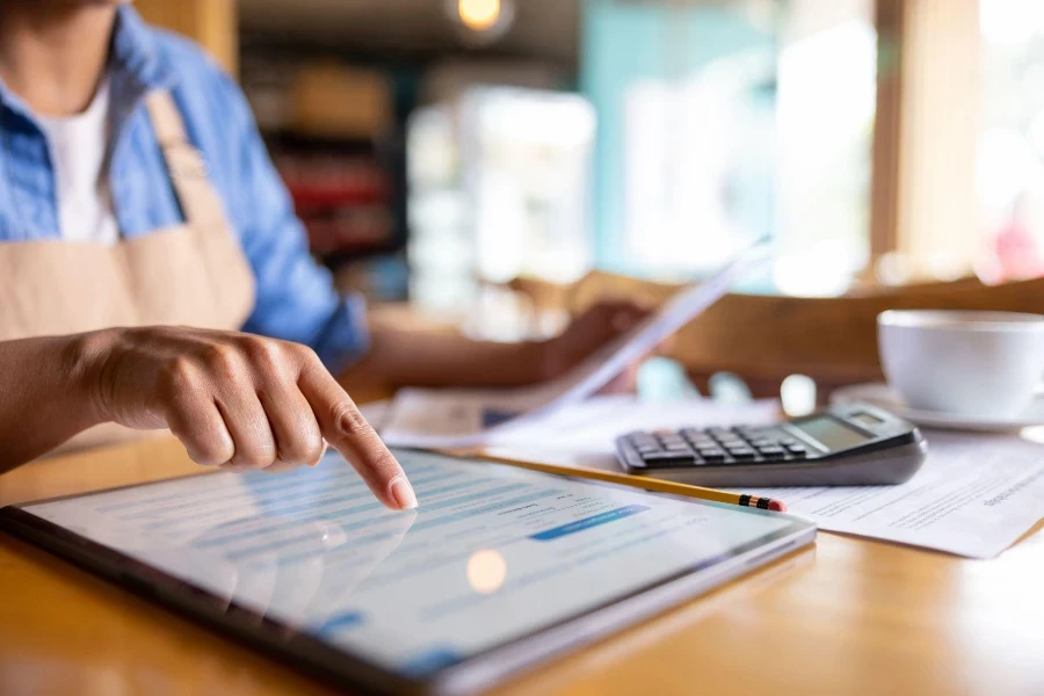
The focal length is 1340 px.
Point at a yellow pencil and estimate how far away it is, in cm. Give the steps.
Position in the image: (645, 483)
Endpoints: (469, 452), (784, 508)
Span in pixels = √((784 - 469)² + (508 - 452)²) = 320 px
Actual span ≈ 13.8 cm
Depth = focal length · actual span / span in pixels = 1340 · 13.8 / 320 = 57.8 cm
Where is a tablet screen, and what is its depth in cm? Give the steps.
Position in the image: (412, 556)
Endpoints: (29, 509), (789, 527)
Span in pixels = √((789 - 29)² + (527 - 509)²) = 760 px
Actual span ≈ 27.1 cm
Depth = focal length · actual span / span in pixels = 1340 · 27.1 / 760 = 47.8 cm
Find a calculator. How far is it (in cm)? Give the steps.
Position in the image: (783, 451)
Endpoints: (618, 458), (927, 447)
Span in pixels = √((927 - 618)² + (458 - 447)²) = 309 px
Actual span ≈ 13.7 cm
Depth = focal length · actual span / span in pixels = 1340 · 13.7 / 309 = 59.4 cm
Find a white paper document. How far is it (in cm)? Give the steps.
Position in the image: (551, 396)
Endpoints: (391, 444), (763, 260)
Span in pixels = √((763 - 391)² + (444 - 260)²) = 415 px
Actual span ≈ 22.6 cm
Depth = focal length · actual span / span in pixels = 1340 · 22.6 / 415 = 73.0 cm
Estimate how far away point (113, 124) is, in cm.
90.4
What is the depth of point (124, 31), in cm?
91.1
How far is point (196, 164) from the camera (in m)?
0.981
